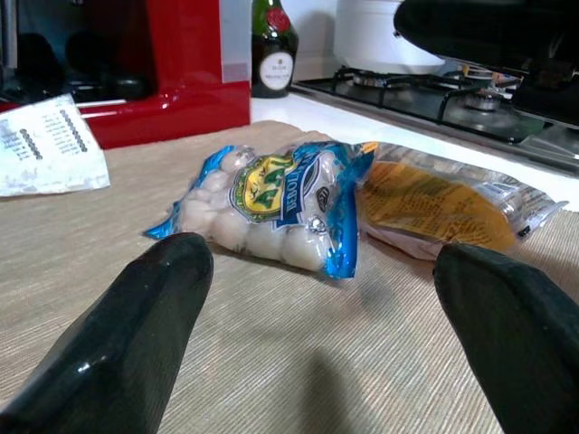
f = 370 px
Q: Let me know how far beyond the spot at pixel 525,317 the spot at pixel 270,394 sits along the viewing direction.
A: ~7.2 cm
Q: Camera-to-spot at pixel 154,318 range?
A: ~6.5 cm
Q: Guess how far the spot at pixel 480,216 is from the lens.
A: ~21.0 cm
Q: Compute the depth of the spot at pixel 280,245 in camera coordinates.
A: ~19.7 cm
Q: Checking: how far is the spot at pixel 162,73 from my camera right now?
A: ~35.7 cm
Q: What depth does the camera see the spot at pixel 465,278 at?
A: ~8.7 cm
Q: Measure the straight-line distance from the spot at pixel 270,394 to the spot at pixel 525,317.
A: ~10.0 cm
